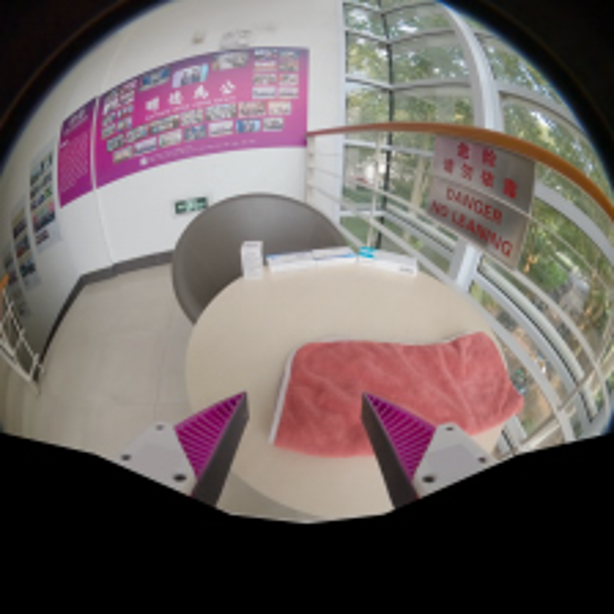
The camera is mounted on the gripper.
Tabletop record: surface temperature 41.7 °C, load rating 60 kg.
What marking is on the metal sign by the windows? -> It has red lettering in Chinese and English, with the English reading "DANGER NO LEANING".
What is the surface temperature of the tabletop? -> 41.7 °C
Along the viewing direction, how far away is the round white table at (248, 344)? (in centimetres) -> 37.3
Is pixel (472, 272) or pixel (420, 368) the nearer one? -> pixel (420, 368)
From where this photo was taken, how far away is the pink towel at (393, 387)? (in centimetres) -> 27.5
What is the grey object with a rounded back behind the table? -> A chair
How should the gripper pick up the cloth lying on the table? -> Pinch a fold or an edge of the soft cloth between the jaws and lift it gently.
